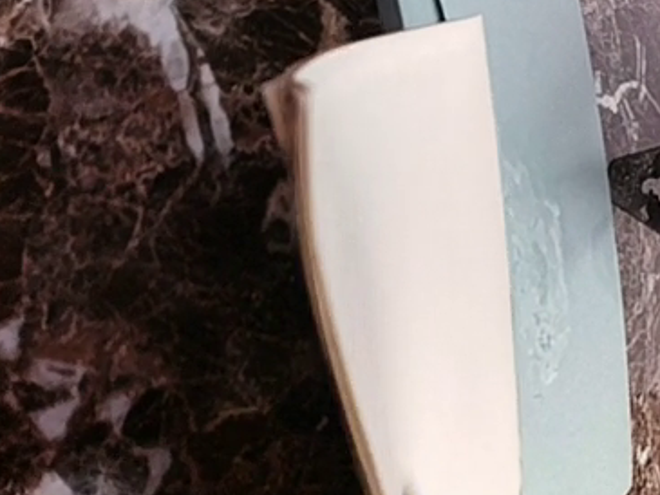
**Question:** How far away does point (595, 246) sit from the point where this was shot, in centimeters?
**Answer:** 19.8 cm

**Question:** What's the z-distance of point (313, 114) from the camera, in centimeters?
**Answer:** 8.1 cm

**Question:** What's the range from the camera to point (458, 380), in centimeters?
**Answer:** 12.1 cm

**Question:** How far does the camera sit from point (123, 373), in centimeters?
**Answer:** 8.9 cm

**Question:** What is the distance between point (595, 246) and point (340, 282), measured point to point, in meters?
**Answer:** 0.142 m

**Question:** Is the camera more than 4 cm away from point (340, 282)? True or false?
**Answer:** true

